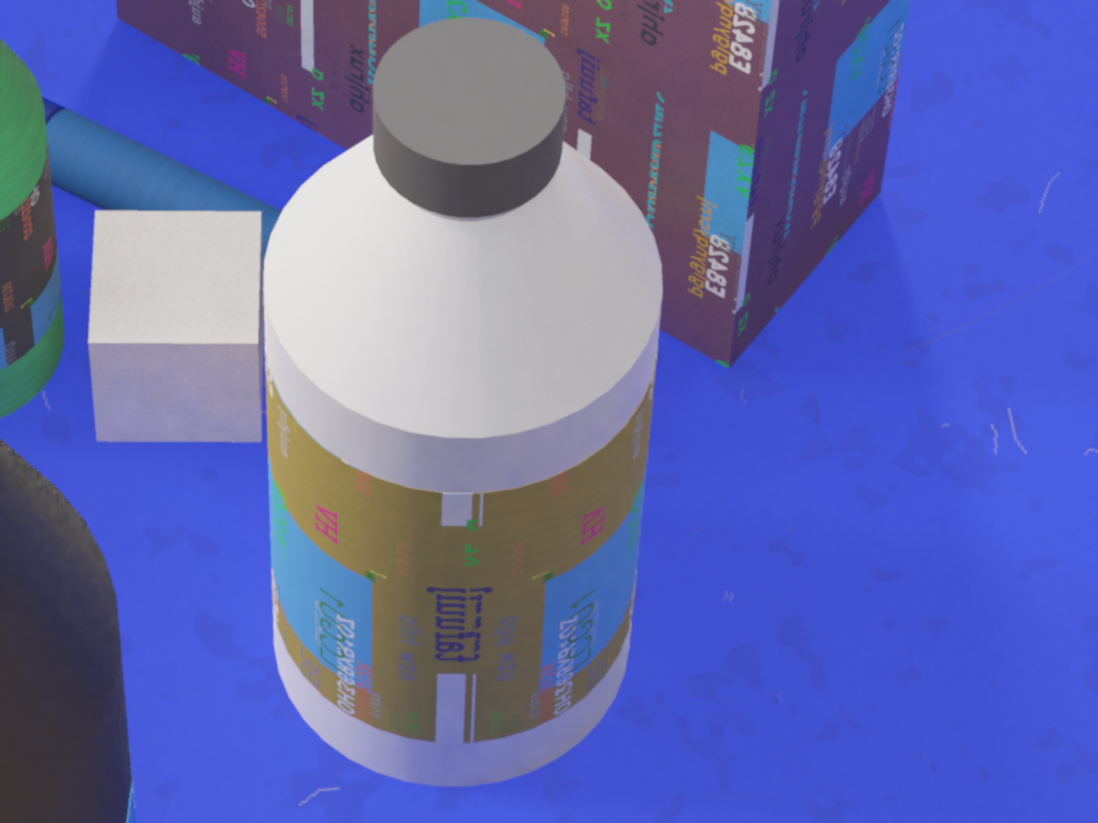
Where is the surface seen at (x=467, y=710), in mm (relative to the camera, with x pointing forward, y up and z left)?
(748, -52, 14)

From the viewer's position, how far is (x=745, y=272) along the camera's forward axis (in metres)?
0.80

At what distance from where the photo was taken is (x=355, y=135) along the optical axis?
2.786 feet

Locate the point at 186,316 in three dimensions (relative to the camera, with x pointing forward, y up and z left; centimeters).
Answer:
(79.0, 1.8, 6.7)

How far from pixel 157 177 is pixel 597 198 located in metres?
0.16

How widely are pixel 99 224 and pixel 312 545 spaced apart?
10.5 cm

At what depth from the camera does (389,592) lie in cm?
72.2

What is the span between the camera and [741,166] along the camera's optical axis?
2.552ft

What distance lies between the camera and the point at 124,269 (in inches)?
31.36

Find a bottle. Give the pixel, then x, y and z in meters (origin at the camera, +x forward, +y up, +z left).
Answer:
(458, 420), at (0.681, -0.001, 0.014)

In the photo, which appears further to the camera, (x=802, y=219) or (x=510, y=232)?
(x=802, y=219)

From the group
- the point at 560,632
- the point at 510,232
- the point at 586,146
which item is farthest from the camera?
the point at 586,146

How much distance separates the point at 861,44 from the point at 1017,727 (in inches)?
5.11

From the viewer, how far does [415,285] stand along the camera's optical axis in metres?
0.67

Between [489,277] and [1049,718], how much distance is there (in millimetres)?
168

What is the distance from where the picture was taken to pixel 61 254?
2.748ft

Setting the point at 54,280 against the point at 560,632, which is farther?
the point at 54,280

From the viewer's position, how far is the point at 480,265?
26.46 inches
